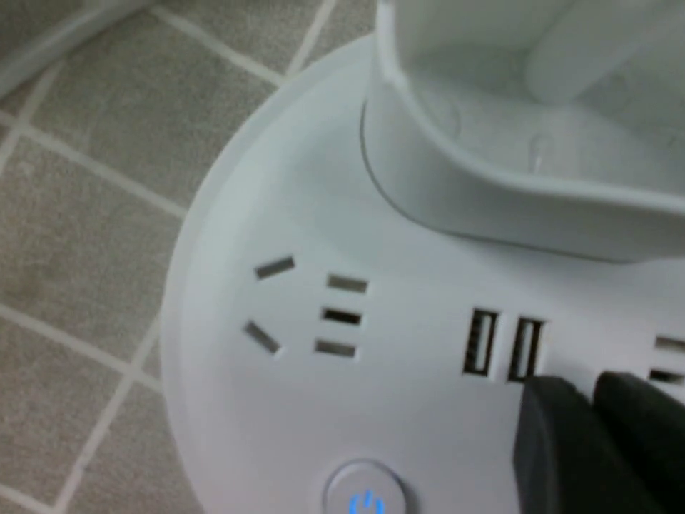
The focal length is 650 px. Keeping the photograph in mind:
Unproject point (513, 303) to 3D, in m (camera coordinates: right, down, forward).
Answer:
(0.033, 0.009, 0.126)

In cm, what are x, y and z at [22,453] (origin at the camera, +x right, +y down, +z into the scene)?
(-7.3, 4.5, 14.5)

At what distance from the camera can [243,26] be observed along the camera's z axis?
5.71 inches

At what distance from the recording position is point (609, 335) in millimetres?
126

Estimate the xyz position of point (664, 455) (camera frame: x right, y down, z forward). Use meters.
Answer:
(0.048, 0.030, 0.098)

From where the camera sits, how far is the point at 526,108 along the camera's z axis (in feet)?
0.413

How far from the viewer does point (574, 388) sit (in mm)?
120

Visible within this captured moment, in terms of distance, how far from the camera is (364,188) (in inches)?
4.94

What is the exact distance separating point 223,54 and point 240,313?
0.060m

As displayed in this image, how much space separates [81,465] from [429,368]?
83 mm

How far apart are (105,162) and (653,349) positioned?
121 millimetres

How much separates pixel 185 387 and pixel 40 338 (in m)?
0.042

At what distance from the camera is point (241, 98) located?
14.6 cm

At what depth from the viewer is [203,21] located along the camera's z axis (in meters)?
0.145

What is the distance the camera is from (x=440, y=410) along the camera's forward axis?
125mm

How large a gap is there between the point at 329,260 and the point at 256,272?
14mm

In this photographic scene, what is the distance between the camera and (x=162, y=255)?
0.146 metres
